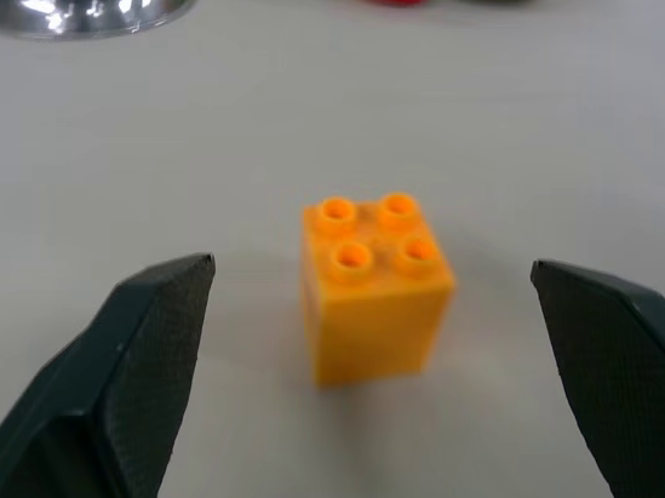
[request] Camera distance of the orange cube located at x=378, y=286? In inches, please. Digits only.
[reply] 4.5
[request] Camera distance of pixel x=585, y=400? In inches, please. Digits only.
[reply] 3.2
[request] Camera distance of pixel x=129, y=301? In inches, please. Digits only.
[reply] 2.8
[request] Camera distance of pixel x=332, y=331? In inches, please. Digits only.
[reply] 4.6
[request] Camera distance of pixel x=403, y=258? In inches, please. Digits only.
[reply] 4.5
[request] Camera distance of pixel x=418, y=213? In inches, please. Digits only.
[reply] 5.0
